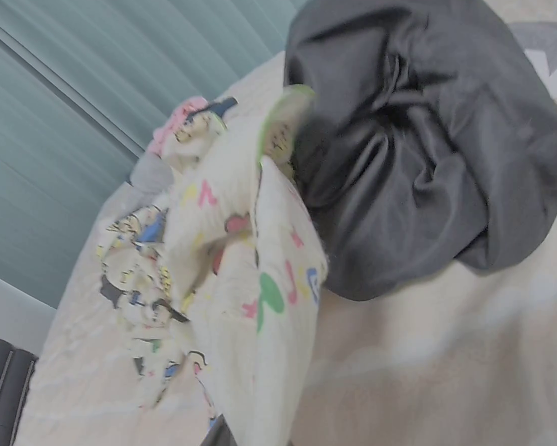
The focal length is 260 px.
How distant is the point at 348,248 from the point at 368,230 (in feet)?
0.057

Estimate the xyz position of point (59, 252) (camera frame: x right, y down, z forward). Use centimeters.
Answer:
(-152.8, 14.5, 143.0)

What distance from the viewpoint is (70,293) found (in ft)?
2.101

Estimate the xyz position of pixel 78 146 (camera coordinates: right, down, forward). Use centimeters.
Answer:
(-102.2, -45.1, 112.8)

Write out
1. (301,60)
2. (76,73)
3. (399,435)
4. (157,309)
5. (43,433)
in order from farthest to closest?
(76,73)
(43,433)
(157,309)
(301,60)
(399,435)

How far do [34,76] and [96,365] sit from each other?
1403 mm

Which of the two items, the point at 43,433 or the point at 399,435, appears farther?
the point at 43,433

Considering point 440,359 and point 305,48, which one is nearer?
point 440,359

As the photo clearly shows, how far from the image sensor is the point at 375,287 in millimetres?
159

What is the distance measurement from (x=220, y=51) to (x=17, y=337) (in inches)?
91.17

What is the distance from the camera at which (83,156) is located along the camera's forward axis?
116.4 cm

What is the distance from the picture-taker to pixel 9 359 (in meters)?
1.069

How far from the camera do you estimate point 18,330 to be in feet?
4.100

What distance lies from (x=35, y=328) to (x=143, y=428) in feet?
7.260

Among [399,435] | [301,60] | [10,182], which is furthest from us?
[10,182]

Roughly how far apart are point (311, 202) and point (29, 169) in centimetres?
170.1

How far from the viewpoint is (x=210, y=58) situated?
1111 millimetres

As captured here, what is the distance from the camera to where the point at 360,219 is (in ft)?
0.562

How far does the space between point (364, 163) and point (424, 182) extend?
0.150ft

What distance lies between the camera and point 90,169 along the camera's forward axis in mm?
1220

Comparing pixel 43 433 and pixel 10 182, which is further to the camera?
pixel 10 182

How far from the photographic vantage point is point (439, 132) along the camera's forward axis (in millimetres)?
136

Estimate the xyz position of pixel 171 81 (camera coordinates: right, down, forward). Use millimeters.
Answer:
(-474, -687, 1115)
